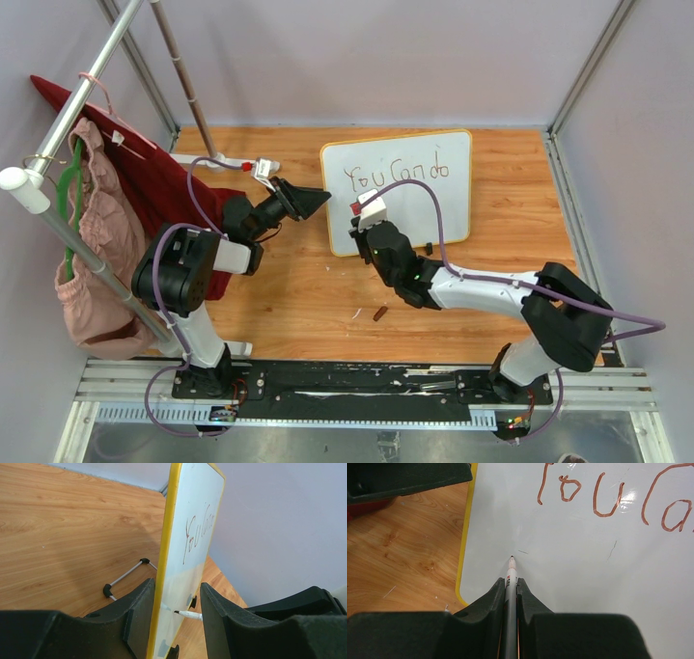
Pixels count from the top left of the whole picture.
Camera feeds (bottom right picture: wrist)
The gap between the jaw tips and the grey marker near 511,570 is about 17 mm.
